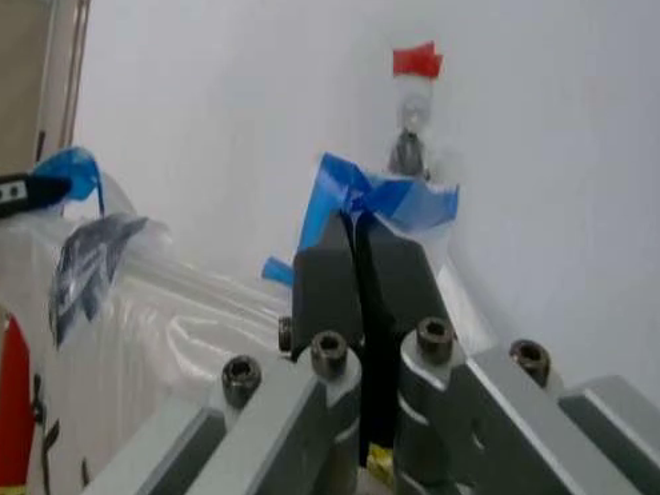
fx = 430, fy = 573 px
Q1. which of point x=460, y=178 and point x=44, y=11 does the camera see from farther away
A1. point x=44, y=11

Q2. How much distance lies between point x=524, y=136 and point x=255, y=191, point to point, in m? A rough figure will do.
A2. about 0.35 m

Q3. please estimate depth for point x=524, y=136
Report lengths in m. A rough figure will do.
A3. about 0.44 m

Q4. In terms of depth, which comes first from the camera: point x=590, y=91 or point x=396, y=0?
A4. point x=590, y=91

Q5. depth check: point x=614, y=364 vs point x=255, y=191, which is farther
A5. point x=255, y=191

